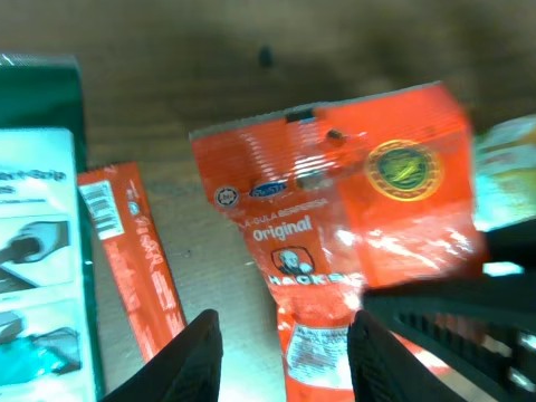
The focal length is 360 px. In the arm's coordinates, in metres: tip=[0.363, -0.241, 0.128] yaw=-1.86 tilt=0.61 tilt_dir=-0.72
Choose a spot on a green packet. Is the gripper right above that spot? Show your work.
Green packet: pixel (9, 345)
Going straight down, the gripper lands at: (219, 273)
Offset right in the image ≈ -0.107 m
Offset up in the image ≈ -0.033 m
Image right, in the arm's axes = (cos(yaw), sin(yaw)) = (cos(-1.86), sin(-1.86)) = (-0.285, -0.958)
Image up, in the arm's axes = (-sin(yaw), cos(yaw)) = (0.958, -0.285)
Move = offset right × image right + offset up × image up = -0.107 × (-0.285, -0.958) + (-0.033) × (0.958, -0.285) = (-0.001, 0.112) m
New position = tip + move = (0.363, -0.241) + (-0.001, 0.112) = (0.362, -0.129) m
Length of the move = √((-0.001)² + 0.112²) = 0.112 m
Lined up (within 0.02 m)? 0.112 ≥ 0.02, so no
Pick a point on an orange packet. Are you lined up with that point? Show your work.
Orange packet: pixel (112, 189)
Going straight down, the gripper lands at: (219, 273)
Offset right in the image ≈ -0.064 m
Offset up in the image ≈ 0.050 m
Image right, in the arm's axes = (cos(yaw), sin(yaw)) = (cos(-1.86), sin(-1.86)) = (-0.285, -0.958)
Image up, in the arm's axes = (-sin(yaw), cos(yaw)) = (0.958, -0.285)
Move = offset right × image right + offset up × image up = -0.064 × (-0.285, -0.958) + 0.050 × (0.958, -0.285) = (0.066, 0.047) m
New position = tip + move = (0.363, -0.241) + (0.066, 0.047) = (0.429, -0.194) m
Length of the move = √(0.066² + 0.047²) = 0.081 m
Lined up (within 0.02 m)? 0.081 ≥ 0.02, so no
